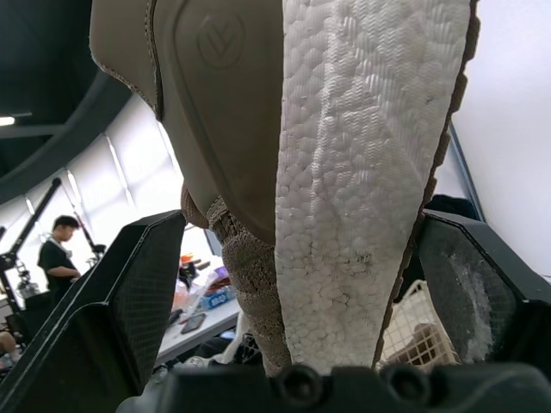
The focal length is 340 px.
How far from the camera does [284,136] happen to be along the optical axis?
79 millimetres

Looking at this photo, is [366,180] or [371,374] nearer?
[371,374]

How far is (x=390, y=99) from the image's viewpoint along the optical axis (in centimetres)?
7.3

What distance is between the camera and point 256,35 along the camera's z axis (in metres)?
0.08

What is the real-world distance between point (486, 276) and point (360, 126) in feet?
0.13

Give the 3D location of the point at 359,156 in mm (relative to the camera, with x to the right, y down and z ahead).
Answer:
(19, -12, 78)

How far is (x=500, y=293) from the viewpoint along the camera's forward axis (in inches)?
2.52

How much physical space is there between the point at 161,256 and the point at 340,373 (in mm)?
51

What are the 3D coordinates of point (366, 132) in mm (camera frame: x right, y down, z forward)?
(20, -17, 75)

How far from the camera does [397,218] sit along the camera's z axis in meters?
0.09

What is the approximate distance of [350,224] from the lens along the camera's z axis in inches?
3.40

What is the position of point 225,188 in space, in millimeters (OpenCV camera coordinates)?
(-14, -5, 93)

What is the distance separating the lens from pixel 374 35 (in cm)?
6.9

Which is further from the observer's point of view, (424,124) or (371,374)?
(424,124)

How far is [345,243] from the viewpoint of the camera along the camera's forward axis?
0.290ft

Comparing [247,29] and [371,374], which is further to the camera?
[247,29]

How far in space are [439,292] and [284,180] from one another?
0.05 metres

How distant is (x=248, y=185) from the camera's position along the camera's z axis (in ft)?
0.30

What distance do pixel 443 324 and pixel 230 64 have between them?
85mm

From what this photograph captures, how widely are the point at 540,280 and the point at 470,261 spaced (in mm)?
13
